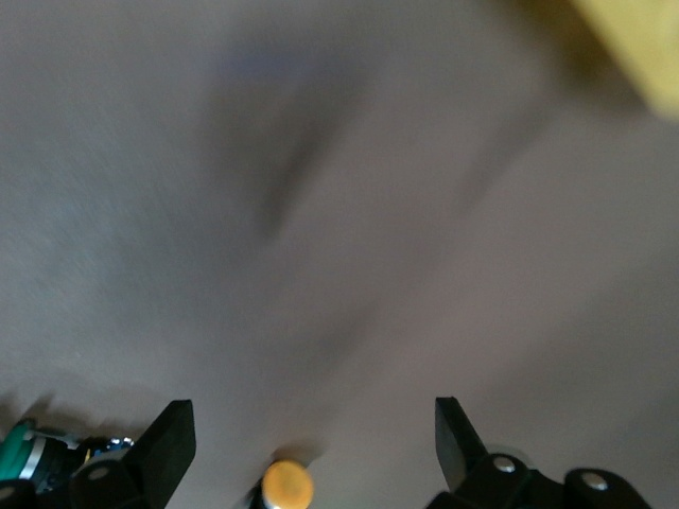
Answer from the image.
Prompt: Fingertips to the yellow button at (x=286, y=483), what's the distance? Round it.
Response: roughly 0.17 m

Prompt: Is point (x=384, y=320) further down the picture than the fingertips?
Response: no

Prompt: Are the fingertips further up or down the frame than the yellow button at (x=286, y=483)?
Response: up

